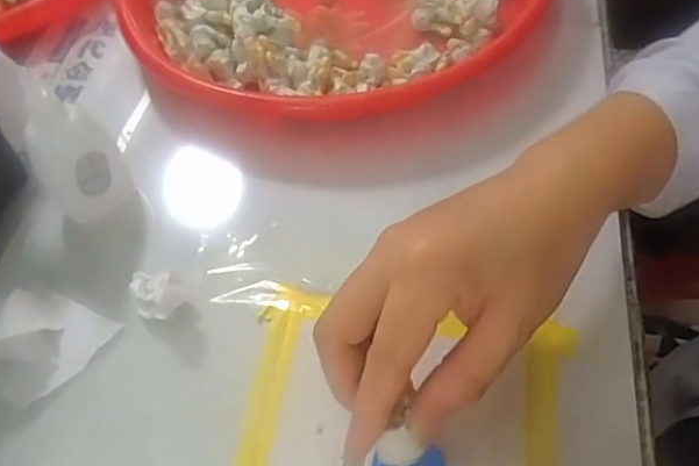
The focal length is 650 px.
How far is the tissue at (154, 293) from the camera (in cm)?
32.4
